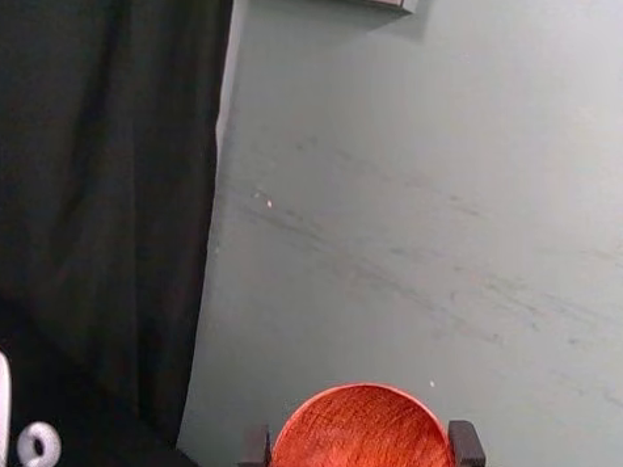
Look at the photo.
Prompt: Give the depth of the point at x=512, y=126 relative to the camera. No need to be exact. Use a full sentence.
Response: The distance between the lens and the point at x=512, y=126 is 579 mm.

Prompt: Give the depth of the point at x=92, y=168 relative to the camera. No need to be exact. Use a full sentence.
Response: The distance between the lens and the point at x=92, y=168 is 763 mm.

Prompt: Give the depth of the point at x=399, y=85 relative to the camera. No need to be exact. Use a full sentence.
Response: The distance between the lens and the point at x=399, y=85 is 648 mm.

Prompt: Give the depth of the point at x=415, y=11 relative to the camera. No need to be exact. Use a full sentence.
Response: The distance between the lens and the point at x=415, y=11 is 622 mm.

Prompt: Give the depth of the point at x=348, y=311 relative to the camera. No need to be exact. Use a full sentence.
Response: The distance between the lens and the point at x=348, y=311 is 742 mm.

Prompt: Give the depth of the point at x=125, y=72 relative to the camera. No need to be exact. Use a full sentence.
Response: The distance between the lens and the point at x=125, y=72 is 735 mm.

